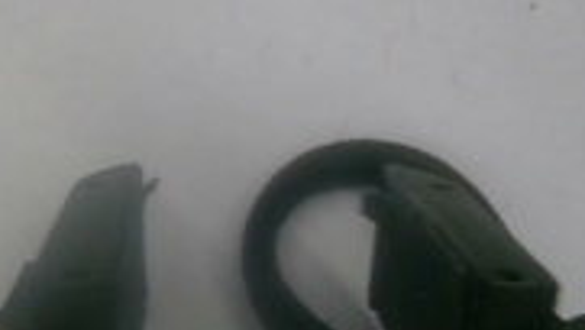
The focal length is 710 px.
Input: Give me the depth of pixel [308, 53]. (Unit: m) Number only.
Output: 0.140
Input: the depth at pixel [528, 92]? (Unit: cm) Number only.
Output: 14.4
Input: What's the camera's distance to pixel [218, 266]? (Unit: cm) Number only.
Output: 11.5
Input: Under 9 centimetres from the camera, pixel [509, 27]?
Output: no
